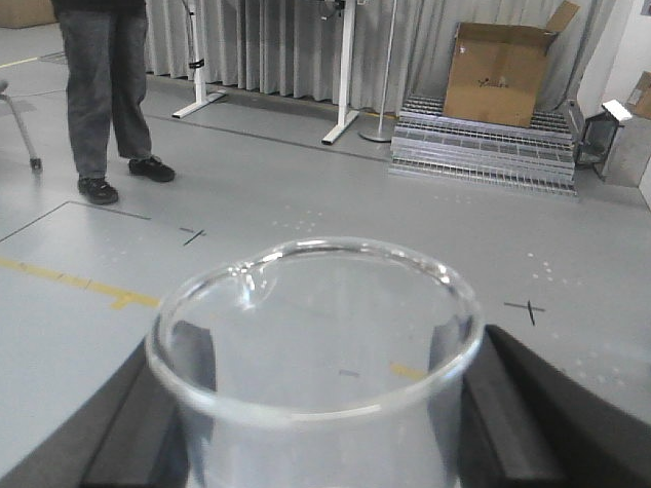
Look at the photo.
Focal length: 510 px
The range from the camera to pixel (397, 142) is 2868 mm.
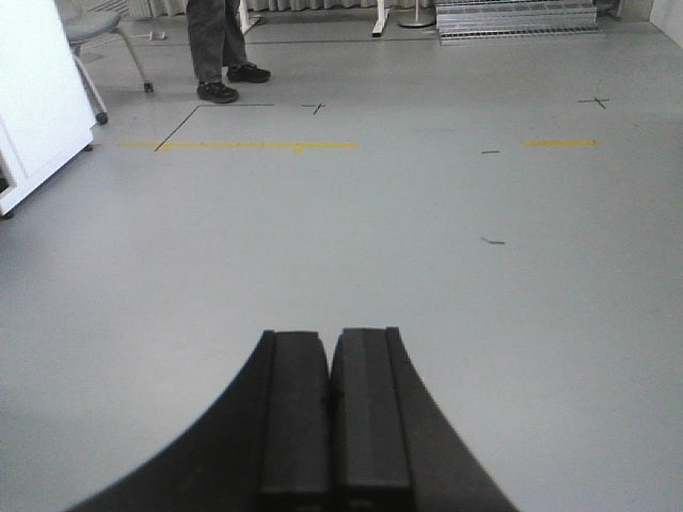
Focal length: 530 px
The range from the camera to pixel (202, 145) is 2378 mm.
